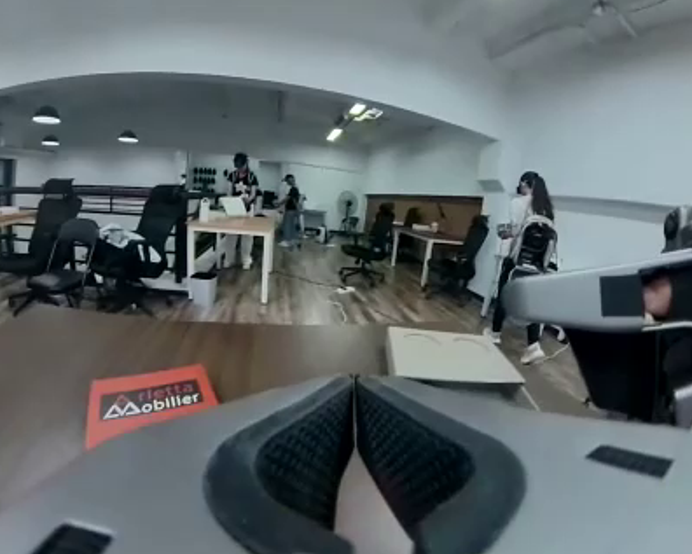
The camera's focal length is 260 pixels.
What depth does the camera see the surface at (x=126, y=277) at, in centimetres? approximately 170 centimetres
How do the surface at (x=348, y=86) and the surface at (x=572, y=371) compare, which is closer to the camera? the surface at (x=572, y=371)
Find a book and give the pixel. (x=151, y=402)
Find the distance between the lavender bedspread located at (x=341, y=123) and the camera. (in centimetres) I can't tell, because I don't see any lavender bedspread.
